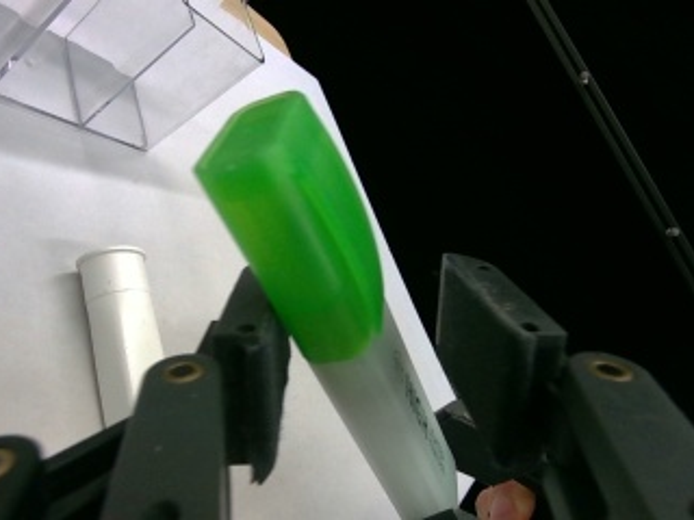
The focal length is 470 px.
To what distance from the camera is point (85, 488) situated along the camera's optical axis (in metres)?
0.063

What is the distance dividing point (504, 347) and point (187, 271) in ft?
0.661

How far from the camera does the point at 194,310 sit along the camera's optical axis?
0.778ft

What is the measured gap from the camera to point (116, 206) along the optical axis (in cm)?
22.1

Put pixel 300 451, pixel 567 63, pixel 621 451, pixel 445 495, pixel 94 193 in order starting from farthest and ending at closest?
pixel 567 63, pixel 300 451, pixel 94 193, pixel 445 495, pixel 621 451

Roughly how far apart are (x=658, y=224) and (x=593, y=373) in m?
1.092

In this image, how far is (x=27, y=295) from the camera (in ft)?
0.542

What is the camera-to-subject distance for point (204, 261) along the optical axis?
26.1cm

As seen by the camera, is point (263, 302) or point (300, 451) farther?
point (300, 451)

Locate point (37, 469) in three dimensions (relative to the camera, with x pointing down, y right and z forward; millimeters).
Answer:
(25, -37, 55)

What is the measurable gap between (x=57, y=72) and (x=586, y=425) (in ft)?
0.718

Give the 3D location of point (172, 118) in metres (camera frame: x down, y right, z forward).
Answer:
(-0.073, -0.090, 0.237)

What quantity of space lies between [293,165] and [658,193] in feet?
3.670

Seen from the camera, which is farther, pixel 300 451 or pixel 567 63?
pixel 567 63

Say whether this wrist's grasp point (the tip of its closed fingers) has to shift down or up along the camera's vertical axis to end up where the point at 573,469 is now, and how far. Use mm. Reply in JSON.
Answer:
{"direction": "down", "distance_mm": 23}

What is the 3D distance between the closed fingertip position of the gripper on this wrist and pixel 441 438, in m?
0.041

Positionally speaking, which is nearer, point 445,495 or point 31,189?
point 445,495

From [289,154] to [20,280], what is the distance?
148 millimetres

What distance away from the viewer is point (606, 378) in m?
0.068

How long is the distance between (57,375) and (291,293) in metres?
0.133

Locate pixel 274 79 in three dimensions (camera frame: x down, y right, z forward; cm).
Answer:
(-18.7, -7.5, 48.2)

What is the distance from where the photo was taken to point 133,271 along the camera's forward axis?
182mm

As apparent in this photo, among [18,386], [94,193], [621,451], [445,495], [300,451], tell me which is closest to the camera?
[621,451]

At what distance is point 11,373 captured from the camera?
0.491ft

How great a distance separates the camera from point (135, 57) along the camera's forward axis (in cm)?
19.4

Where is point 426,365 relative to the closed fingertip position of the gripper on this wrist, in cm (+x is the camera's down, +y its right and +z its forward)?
(10.0, 7.6, 37.2)

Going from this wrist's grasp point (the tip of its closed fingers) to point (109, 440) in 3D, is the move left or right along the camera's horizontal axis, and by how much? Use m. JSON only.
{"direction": "left", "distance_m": 0.040}
